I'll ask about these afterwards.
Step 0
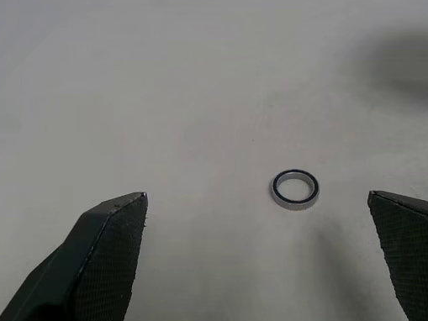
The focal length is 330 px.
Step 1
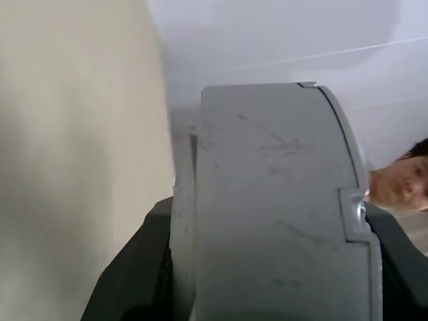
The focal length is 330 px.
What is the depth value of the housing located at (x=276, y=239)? 5.9 centimetres.
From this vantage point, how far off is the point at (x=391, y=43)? 80.6 centimetres.
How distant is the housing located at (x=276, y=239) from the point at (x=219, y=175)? 1.6 centimetres.
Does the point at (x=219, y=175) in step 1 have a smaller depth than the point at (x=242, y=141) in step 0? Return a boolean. True
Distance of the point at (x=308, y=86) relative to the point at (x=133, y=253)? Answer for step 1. 5.9 centimetres.
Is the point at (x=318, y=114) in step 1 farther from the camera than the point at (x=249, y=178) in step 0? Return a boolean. False
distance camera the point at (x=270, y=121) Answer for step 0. 17.5 centimetres.
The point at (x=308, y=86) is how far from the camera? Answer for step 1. 8.6 centimetres.
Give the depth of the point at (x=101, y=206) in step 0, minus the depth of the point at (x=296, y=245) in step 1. 2.5 centimetres.
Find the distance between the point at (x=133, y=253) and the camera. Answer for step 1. 6.7 centimetres.
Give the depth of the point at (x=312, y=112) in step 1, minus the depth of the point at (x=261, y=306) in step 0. -3.2 centimetres.
